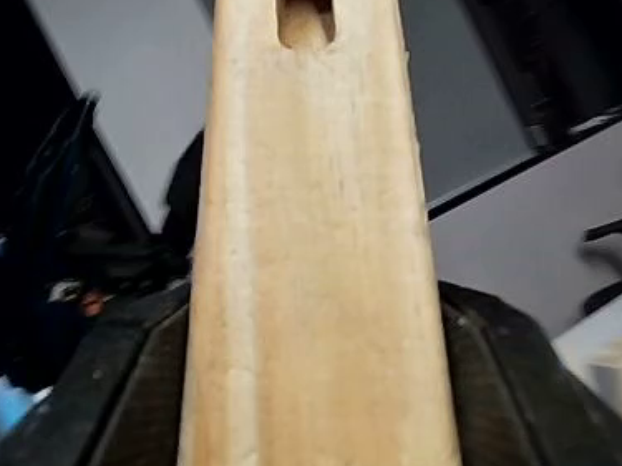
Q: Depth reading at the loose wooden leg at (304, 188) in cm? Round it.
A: 8 cm
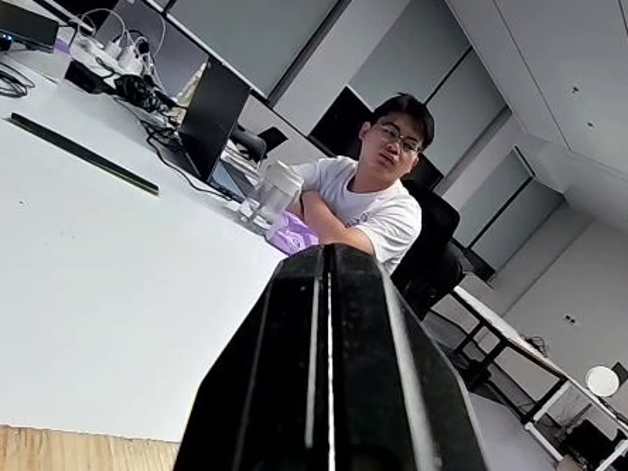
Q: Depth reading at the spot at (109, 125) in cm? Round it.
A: 86 cm
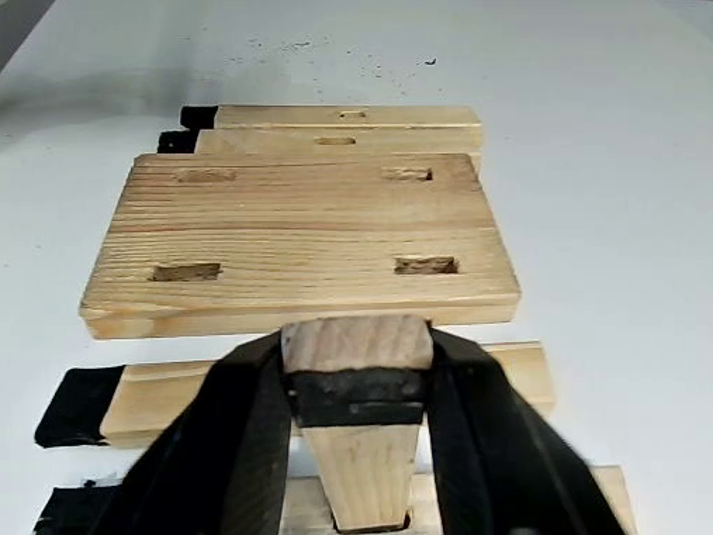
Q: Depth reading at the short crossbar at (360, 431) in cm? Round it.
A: 10 cm
